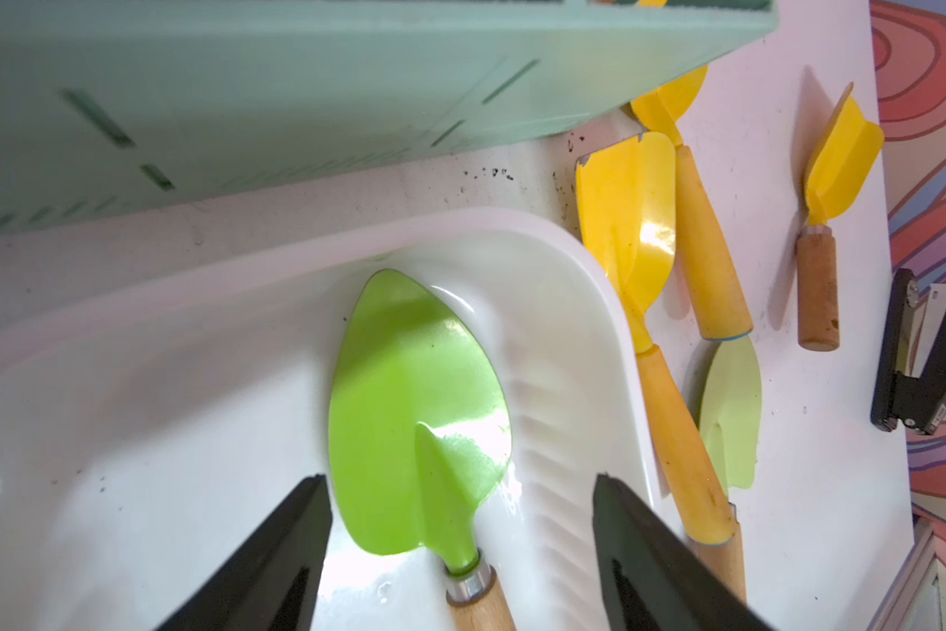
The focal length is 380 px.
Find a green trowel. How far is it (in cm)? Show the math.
Position in the image: (420, 443)
Endpoints: (330, 451), (511, 449)
Size in the image = √((511 − 330)² + (451 − 449)²) = 181 px
Real size ≈ 7.3 cm
Distance = focal length × real size ÷ size in the image = 380 × 7.3 ÷ 181 = 15.3 cm
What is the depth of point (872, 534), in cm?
37.6
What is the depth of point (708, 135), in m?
0.248
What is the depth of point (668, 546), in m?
0.070
